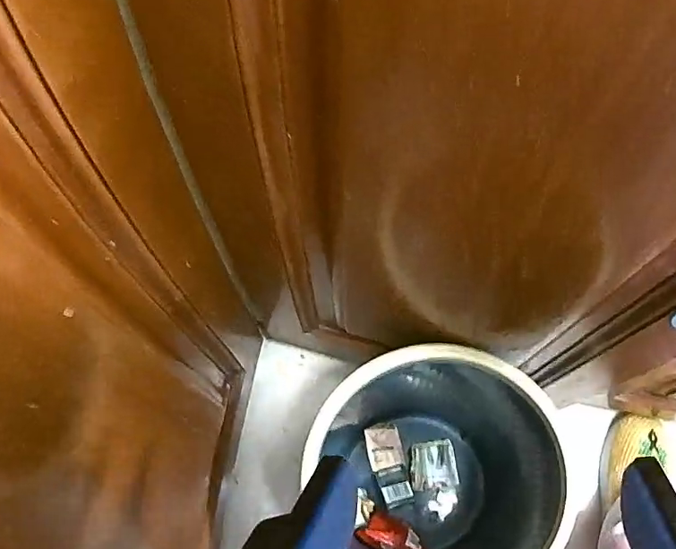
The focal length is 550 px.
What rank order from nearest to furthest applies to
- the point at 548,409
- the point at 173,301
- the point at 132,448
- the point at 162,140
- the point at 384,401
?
the point at 162,140, the point at 132,448, the point at 173,301, the point at 548,409, the point at 384,401

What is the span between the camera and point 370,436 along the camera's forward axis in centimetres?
63.0

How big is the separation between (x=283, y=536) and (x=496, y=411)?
0.479 m

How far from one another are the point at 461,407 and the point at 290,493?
237mm

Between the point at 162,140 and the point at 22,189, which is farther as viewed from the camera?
the point at 162,140

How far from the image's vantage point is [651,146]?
188mm

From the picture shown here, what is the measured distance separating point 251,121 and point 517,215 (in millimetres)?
143

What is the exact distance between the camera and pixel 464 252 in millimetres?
327

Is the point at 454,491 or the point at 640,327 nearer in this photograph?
the point at 640,327

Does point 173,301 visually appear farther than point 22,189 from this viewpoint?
Yes

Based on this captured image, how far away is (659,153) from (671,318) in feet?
0.483

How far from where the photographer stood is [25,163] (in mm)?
177

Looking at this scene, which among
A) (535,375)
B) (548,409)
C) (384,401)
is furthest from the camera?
(384,401)

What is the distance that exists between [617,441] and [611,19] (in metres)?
0.636

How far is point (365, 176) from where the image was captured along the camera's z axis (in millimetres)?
284

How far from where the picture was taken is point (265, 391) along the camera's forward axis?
26.67 inches

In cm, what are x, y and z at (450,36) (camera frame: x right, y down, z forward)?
(3.5, -8.4, 17.8)

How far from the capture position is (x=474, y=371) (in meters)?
0.479

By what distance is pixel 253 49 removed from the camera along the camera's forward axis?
0.713 ft

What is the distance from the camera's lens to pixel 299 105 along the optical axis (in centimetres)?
24.5

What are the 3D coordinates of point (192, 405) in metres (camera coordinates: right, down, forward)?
(-0.126, 0.104, 0.442)

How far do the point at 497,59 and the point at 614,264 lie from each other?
15.8 centimetres

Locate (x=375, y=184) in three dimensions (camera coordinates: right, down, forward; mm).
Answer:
(19, -47, 288)
